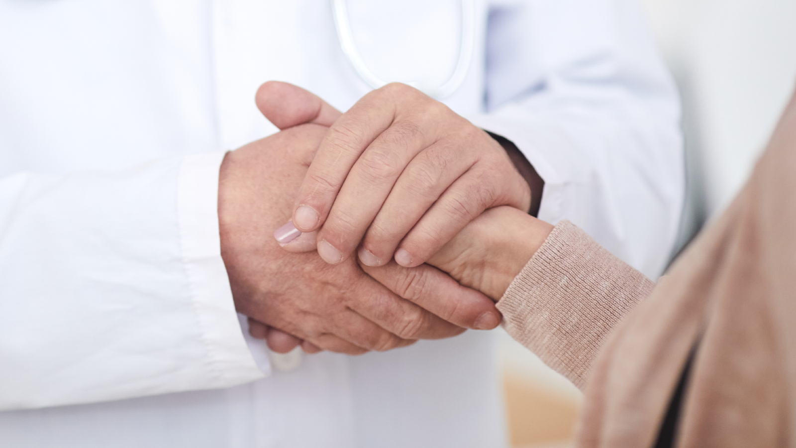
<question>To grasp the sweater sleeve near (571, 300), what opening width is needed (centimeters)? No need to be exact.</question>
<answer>7</answer>
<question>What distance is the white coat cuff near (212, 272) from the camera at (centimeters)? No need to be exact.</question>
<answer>38</answer>
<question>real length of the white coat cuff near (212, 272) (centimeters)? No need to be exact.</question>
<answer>14</answer>
